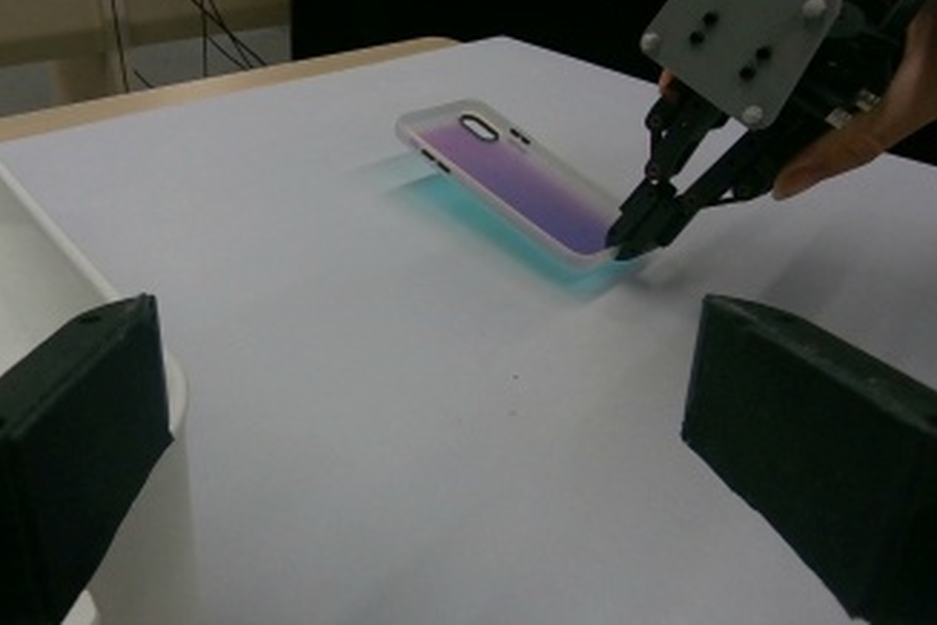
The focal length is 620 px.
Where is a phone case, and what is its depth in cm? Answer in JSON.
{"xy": [485, 153], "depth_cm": 36.0}
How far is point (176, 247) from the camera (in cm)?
31.5
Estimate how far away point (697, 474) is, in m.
0.226
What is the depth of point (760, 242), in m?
0.371
